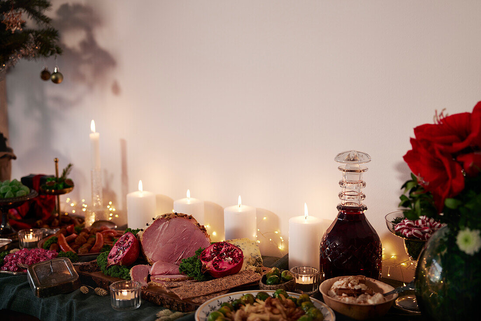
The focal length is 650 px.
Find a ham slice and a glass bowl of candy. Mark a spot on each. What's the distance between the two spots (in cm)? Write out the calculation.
Ham slice: at (172, 238), depth ≈ 139.8 cm
Glass bowl of candy: at (412, 231), depth ≈ 119.9 cm
Offset across the image ≈ 46.2 cm
Depth offset = 139.8 - 119.9 = 19.9 cm
Distance = sqrt(offset across the image^2 + depth offset^2) = sqrt(46.2^2 + 19.9^2) = 50.3 cm
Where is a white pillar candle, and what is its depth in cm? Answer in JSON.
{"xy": [304, 240], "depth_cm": 138.4}
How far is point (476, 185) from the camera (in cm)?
102.5
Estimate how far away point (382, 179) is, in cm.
135.7
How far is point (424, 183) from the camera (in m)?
1.044
